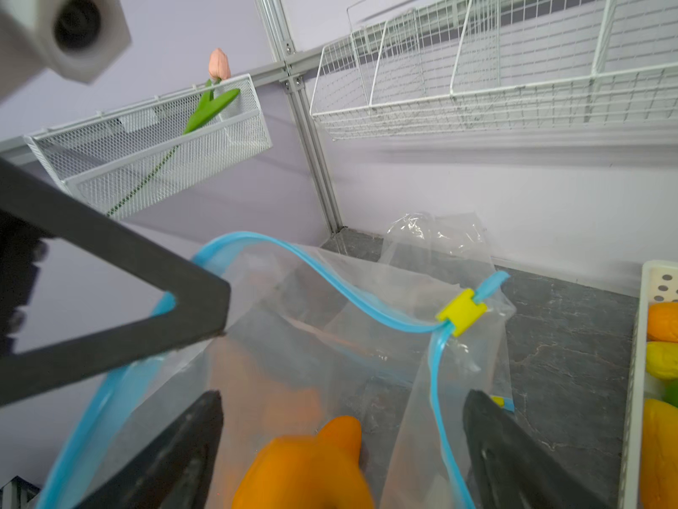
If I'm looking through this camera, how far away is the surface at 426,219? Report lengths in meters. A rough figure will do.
~0.60 m
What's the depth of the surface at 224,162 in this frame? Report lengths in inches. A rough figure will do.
~16 in
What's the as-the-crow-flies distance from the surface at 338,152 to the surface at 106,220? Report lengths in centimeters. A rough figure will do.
~64 cm
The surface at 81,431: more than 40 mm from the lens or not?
yes
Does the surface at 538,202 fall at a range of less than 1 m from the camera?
yes
